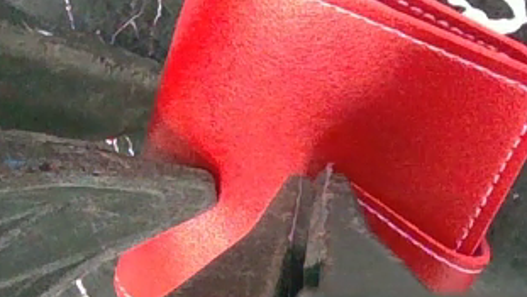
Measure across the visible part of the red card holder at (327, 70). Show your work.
Physical span ≈ 7.8 cm
Edge pixels: (158, 101), (504, 197)
Apparent span = √((504 - 158)² + (197 - 101)²) = 359 px
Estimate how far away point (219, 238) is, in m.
0.17
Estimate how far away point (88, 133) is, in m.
0.17
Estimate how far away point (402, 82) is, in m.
0.14
